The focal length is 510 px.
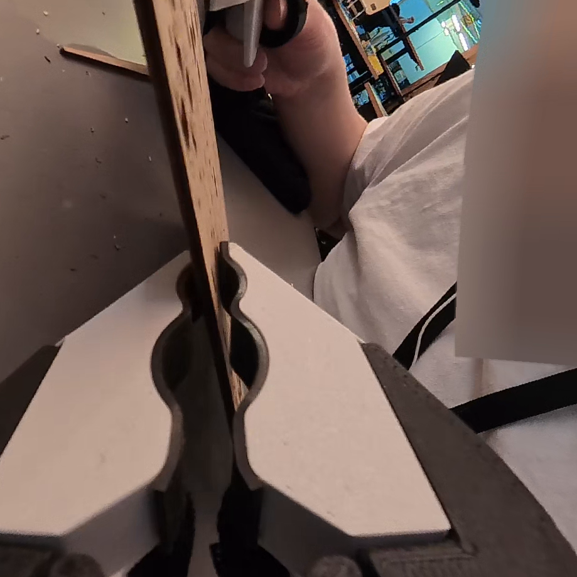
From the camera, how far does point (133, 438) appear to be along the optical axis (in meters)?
0.074

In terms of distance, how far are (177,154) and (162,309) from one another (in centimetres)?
3.2

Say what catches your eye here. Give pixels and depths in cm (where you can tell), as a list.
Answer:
- thin laser-cut wooden sheet (176, 58)
- small wooden strip (104, 58): 25.6 cm

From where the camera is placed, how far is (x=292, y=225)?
1.430ft

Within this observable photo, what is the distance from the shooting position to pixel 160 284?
0.366ft

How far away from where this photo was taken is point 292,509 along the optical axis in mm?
68

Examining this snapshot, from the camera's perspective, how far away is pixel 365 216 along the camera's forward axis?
15.20 inches

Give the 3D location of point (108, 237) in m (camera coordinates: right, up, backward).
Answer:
(-0.075, 0.021, -0.199)

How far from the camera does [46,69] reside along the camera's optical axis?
8.30 inches

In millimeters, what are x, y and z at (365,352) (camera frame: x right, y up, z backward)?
(13, -12, -96)

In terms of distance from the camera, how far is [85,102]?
8.96 inches

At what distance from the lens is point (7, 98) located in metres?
0.180
